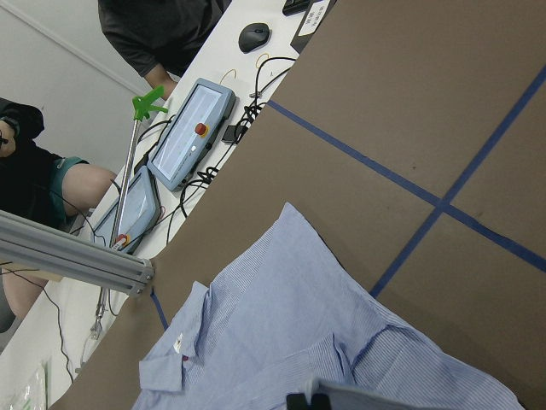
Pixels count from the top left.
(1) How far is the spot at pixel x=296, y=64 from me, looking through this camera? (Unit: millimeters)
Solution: 703
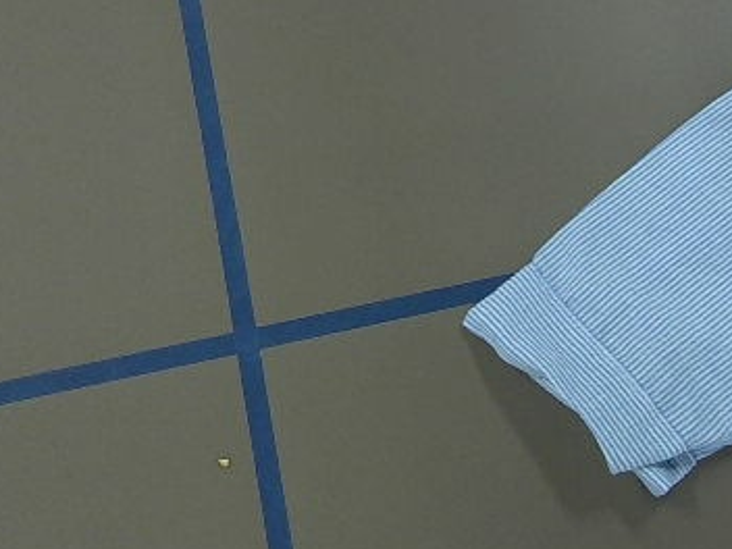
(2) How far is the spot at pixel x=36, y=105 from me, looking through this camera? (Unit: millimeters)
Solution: 474
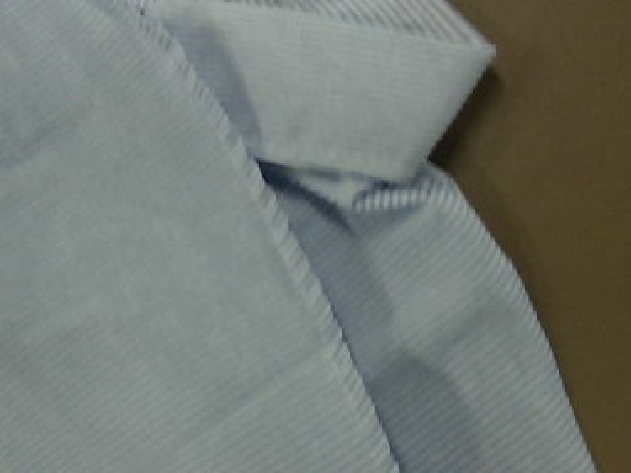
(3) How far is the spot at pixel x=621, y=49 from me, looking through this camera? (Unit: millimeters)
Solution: 227
